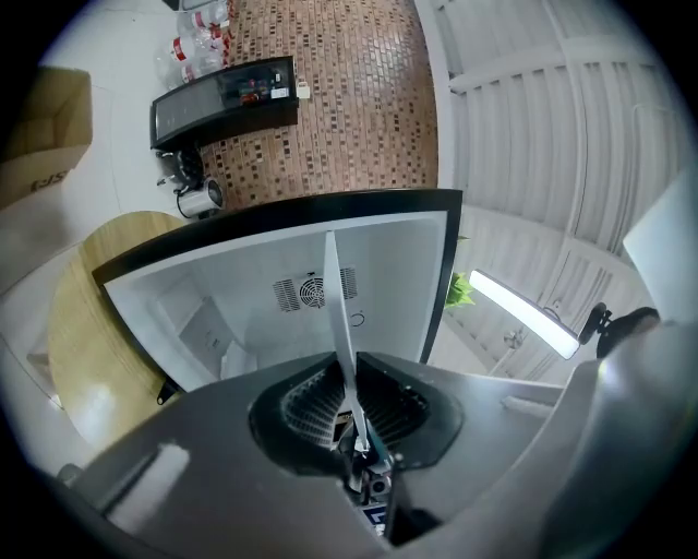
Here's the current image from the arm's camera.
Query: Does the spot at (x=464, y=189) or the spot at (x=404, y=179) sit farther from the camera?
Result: the spot at (x=464, y=189)
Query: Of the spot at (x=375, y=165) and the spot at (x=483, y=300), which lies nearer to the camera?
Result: the spot at (x=375, y=165)
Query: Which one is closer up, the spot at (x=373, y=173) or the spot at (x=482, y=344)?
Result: the spot at (x=373, y=173)
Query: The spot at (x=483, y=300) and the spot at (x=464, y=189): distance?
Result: around 4.2 feet
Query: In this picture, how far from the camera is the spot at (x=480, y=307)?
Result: around 5.5 feet
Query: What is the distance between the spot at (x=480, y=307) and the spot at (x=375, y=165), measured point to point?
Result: around 6.2 feet
